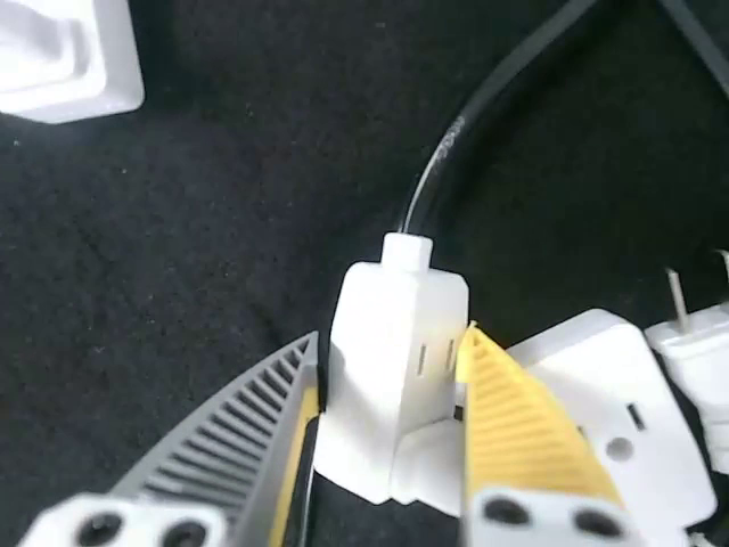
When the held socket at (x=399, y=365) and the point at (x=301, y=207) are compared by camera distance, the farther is the point at (x=301, y=207).
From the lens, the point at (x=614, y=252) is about 124 mm away.
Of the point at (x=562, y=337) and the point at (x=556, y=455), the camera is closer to the point at (x=556, y=455).
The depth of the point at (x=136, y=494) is 76 mm.
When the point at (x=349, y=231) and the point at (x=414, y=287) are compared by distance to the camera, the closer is the point at (x=414, y=287).
